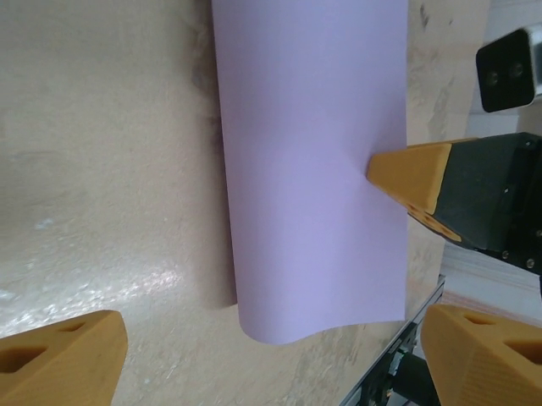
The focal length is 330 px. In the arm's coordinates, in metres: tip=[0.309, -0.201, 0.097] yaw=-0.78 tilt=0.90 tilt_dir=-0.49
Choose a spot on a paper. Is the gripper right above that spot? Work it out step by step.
Paper: pixel (313, 69)
Going straight down, the gripper lands at: (128, 251)
Error right in the picture ≈ 0.072 m
Error up in the picture ≈ 0.078 m
Picture right, in the arm's axes = (cos(yaw), sin(yaw)) = (cos(-0.78), sin(-0.78)) = (0.711, -0.703)
Picture up, in the arm's axes = (-sin(yaw), cos(yaw)) = (0.703, 0.711)
Move = error right × picture right + error up × picture up = 0.072 × (0.711, -0.703) + 0.078 × (0.703, 0.711) = (0.106, 0.005) m
New position = tip + move = (0.309, -0.201) + (0.106, 0.005) = (0.415, -0.196) m
Distance to move = √(0.106² + 0.005²) = 0.106 m
Lined up (within 0.02 m)? 0.106 ≥ 0.02, so no
